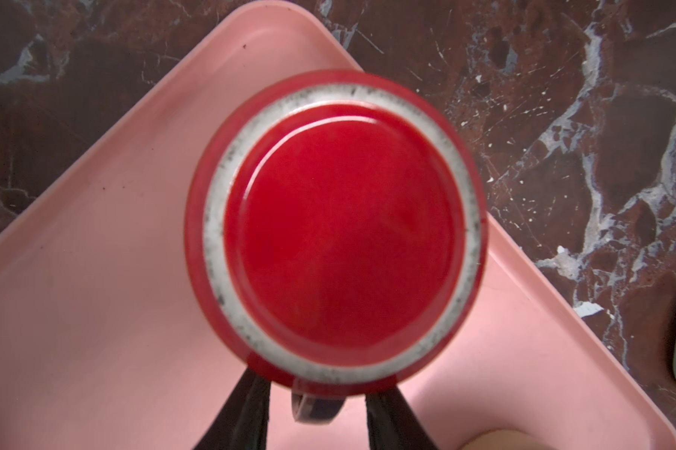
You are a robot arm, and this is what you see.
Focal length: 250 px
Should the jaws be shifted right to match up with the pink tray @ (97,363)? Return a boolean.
False
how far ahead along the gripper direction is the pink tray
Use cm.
3.0 centimeters.
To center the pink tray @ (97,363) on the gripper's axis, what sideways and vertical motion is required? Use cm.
11.8 centimeters to the left, 3.5 centimeters down.
